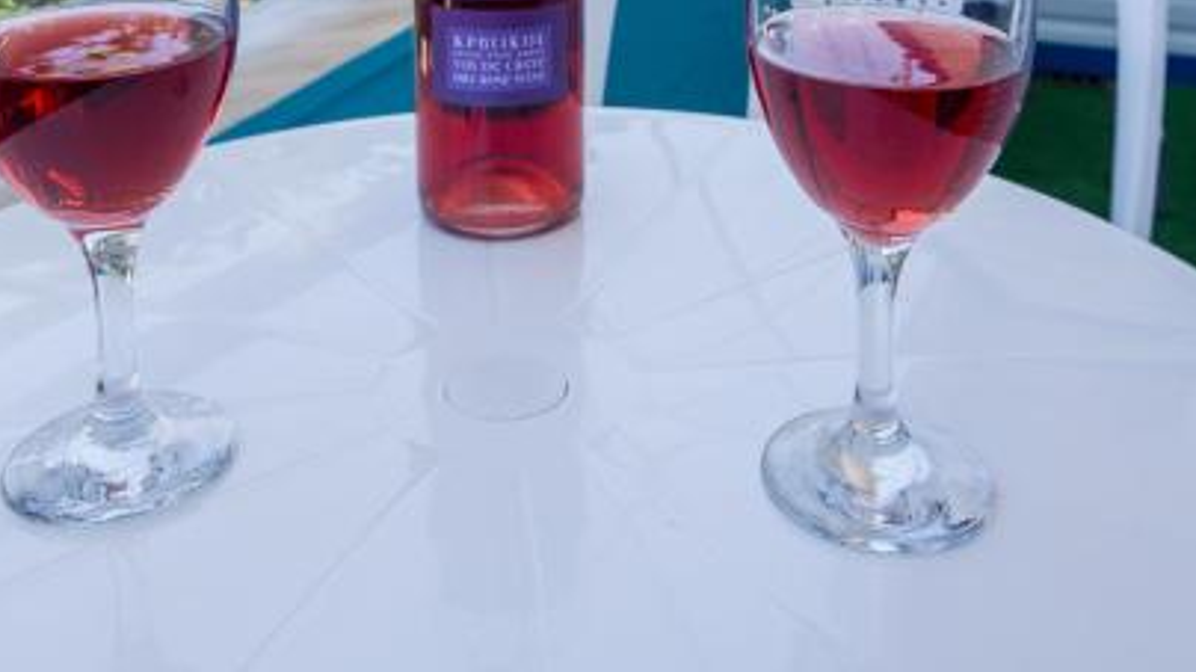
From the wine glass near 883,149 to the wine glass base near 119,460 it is 24.6 cm.
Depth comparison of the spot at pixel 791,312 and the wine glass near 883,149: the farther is the spot at pixel 791,312.
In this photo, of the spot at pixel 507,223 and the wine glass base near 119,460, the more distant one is the spot at pixel 507,223.
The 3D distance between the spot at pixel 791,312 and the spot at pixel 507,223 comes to 12.0 cm.
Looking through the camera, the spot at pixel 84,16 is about 68.0 cm away.
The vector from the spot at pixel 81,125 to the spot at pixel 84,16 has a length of 4.1 cm.
